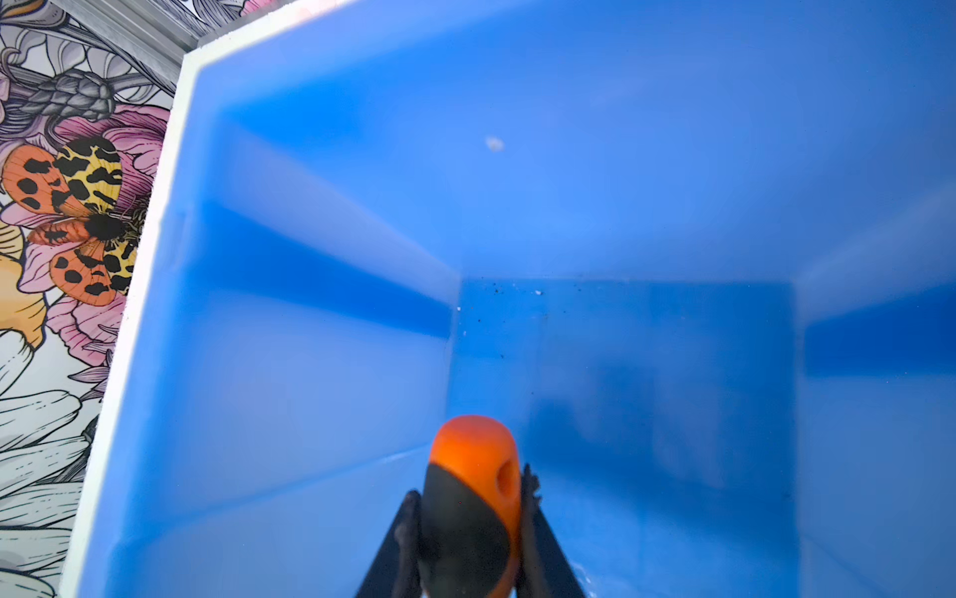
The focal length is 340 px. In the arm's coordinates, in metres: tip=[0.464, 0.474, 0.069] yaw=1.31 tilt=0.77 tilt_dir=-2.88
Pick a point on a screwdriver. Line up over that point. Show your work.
Screwdriver: at (473, 481)
Spot straight below the gripper: (466, 503)
Gap right in the picture ~ 0.011 m
Gap up in the picture ~ 0.011 m
Picture right, in the arm's axes = (cos(yaw), sin(yaw)) = (cos(1.31), sin(1.31)) = (0.258, 0.966)
Picture up, in the arm's axes = (-sin(yaw), cos(yaw)) = (-0.966, 0.258)
Move = gap right * picture right + gap up * picture up = 0.011 * (0.258, 0.966) + 0.011 * (-0.966, 0.258) = (-0.008, 0.013) m
New position = tip + move = (0.464, 0.474) + (-0.008, 0.013) = (0.456, 0.487) m
Distance to move = sqrt((-0.008)**2 + 0.013**2) = 0.015 m
Already lined up (within 0.02 m)? 0.015 < 0.02, so yes
